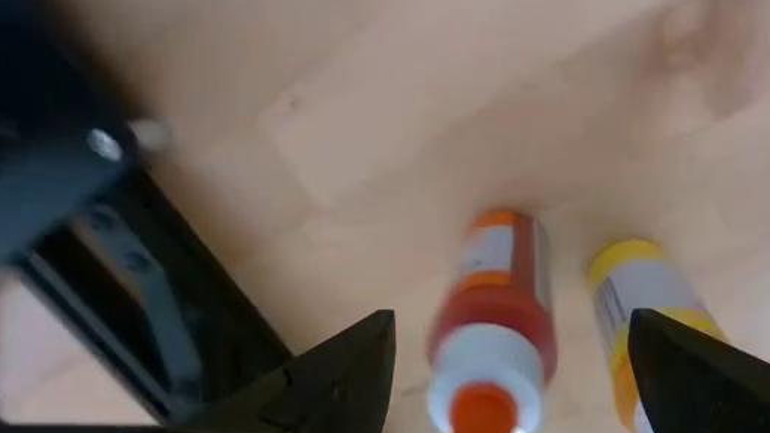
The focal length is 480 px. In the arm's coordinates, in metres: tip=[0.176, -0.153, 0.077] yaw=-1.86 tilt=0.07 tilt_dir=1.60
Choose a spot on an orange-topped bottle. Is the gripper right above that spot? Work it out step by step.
Orange-topped bottle: pixel (489, 345)
Where the gripper would land: (496, 307)
Error right in the picture ≈ -0.002 m
Error up in the picture ≈ -0.005 m
Picture right, in the arm's axes = (cos(yaw), sin(yaw)) = (cos(-1.86), sin(-1.86)) = (-0.285, -0.958)
Picture up, in the arm's axes = (-sin(yaw), cos(yaw)) = (0.958, -0.285)
Move = error right × picture right + error up × picture up = -0.002 × (-0.285, -0.958) + (-0.005) × (0.958, -0.285) = (-0.004, 0.003) m
Goal = tip + move = (0.176, -0.153) + (-0.004, 0.003) = (0.172, -0.150) m
Distance to move = √((-0.004)² + 0.003²) = 0.005 m
Lined up (within 0.02 m)? 0.005 < 0.02, so yes
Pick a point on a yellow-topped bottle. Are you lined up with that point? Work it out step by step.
Yellow-topped bottle: pixel (650, 281)
Where the gripper would land: (496, 307)
Error right in the picture ≈ 0.052 m
Error up in the picture ≈ -0.012 m (as if seen from straight overhead; perspective puts the point's pixel above the landing spot)
Picture right, in the arm's axes = (cos(yaw), sin(yaw)) = (cos(-1.86), sin(-1.86)) = (-0.285, -0.958)
Picture up, in the arm's axes = (-sin(yaw), cos(yaw)) = (0.958, -0.285)
Move = error right × picture right + error up × picture up = 0.052 × (-0.285, -0.958) + (-0.012) × (0.958, -0.285) = (-0.026, -0.046) m
Goal = tip + move = (0.176, -0.153) + (-0.026, -0.046) = (0.150, -0.199) m
Distance to move = √((-0.026)² + (-0.046)²) = 0.053 m
Lined up (within 0.02 m)? 0.053 ≥ 0.02, so no
